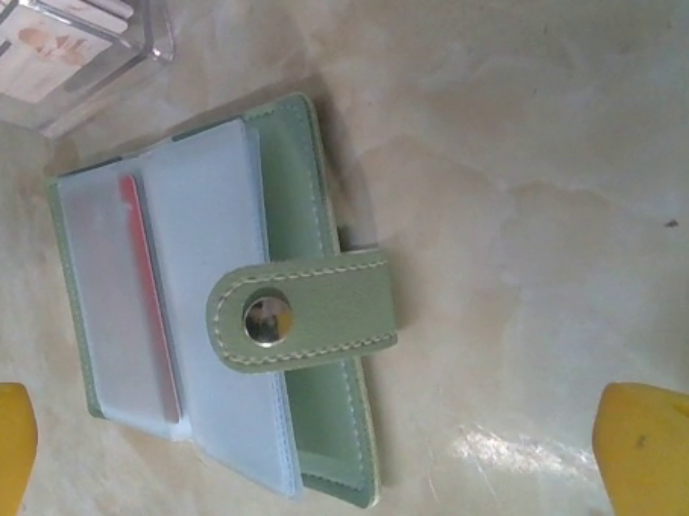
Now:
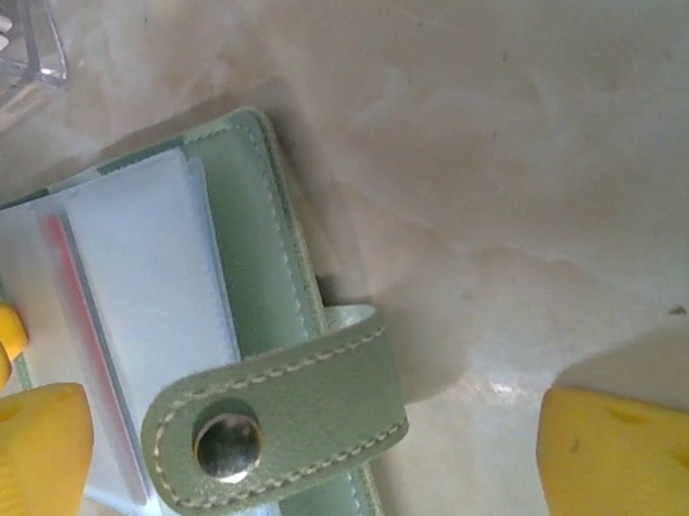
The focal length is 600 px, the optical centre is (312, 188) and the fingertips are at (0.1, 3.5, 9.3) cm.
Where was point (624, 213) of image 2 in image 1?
[632, 148]
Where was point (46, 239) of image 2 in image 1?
[117, 196]
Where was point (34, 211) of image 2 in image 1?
[110, 173]
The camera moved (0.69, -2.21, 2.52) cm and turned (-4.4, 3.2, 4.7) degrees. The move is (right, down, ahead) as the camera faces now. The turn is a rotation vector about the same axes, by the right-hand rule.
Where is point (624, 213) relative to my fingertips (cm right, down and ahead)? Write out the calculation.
Match in image 1: (632, 148)
Lens distortion: small
With the camera's turn undone = (632, 148) rotated by (4.4, -3.2, -4.7) degrees = (587, 79)
Parallax in y = 79 - 213 = -134 px
Pixels from centre = 79 - 188 = -109 px
Depth = (focal length × move down - pixels from centre × move ahead) / parallax = (600 × (-2.21) - (-109) × 2.52) / (-134) = (-1326 - (-274.68)) / (-134) = -1051.32 / (-134) = 7.8 cm
Right of the camera = (x - centre x) × depth / focal length = (624 - 312) × 7.8 / 600 = 4.1 cm
Down from the camera = (y - centre y) × depth / focal length = (213 - 188) × 7.8 / 600 = 0.3 cm
Offset = (right, down, depth) - fingertips = (4.1, 0.3, 7.8) - (0.1, 3.5, 9.3) = (4.0, -3.2, -1.5) cm
Between the fingers? no
